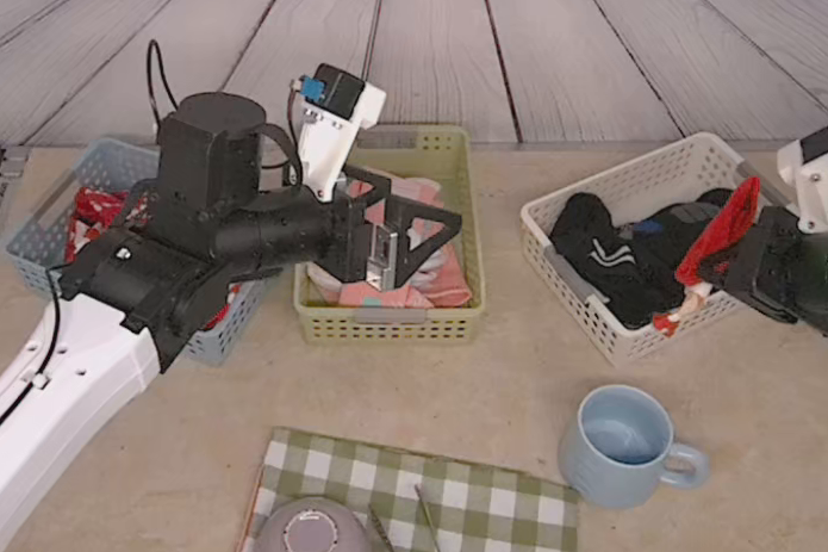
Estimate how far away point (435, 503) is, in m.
0.906
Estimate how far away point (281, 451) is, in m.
0.928
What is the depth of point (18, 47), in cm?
114.6
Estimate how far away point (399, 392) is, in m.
0.995
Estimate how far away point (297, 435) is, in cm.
94.5
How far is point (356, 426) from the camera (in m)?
0.973
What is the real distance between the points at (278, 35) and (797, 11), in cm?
64.5
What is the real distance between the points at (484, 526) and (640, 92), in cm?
62.5
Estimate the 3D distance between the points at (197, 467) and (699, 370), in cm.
56.5
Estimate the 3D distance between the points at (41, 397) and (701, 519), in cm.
68.8
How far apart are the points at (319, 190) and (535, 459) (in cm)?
46.0
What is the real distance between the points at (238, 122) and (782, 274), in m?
0.394
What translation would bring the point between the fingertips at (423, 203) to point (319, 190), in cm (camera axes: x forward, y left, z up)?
-7.5, 7.8, 0.8
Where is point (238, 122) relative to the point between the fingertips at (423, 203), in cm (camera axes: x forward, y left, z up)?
-14.8, 12.6, 4.9
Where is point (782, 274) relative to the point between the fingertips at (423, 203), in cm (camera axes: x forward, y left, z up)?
-7.7, -24.9, -5.2
